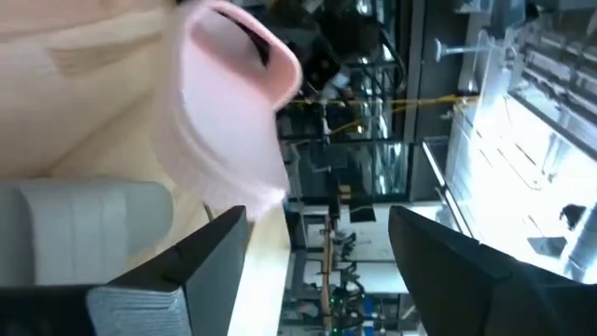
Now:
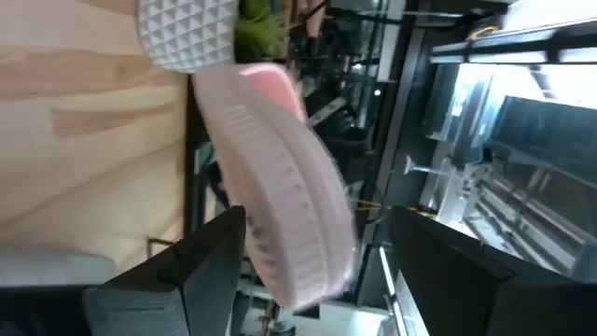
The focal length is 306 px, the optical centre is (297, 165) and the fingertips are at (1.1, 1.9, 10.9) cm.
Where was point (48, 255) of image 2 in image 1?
[106, 184]
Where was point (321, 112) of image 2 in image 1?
out of view
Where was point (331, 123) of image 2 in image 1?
[337, 4]
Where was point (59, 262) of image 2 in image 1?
[116, 190]
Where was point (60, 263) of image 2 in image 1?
[117, 191]
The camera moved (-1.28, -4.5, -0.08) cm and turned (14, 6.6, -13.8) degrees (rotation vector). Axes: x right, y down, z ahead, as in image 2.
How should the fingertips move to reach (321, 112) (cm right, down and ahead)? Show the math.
Same point in image 1: out of view, so can't triangulate
Depth by eye ≈ 36.1 cm
Right of the camera = (x - centre x) · depth / focal length = (321 - 297) · 36.1 / 306 = 2.8 cm
Down from the camera = (y - centre y) · depth / focal length = (112 - 165) · 36.1 / 306 = -6.3 cm
Offset = (right, down, depth) - fingertips = (2.8, -6.3, 36.1) - (1.1, 1.9, 10.9) = (1.7, -8.2, 25.2) cm
Would closing now pinch that exact spot? no
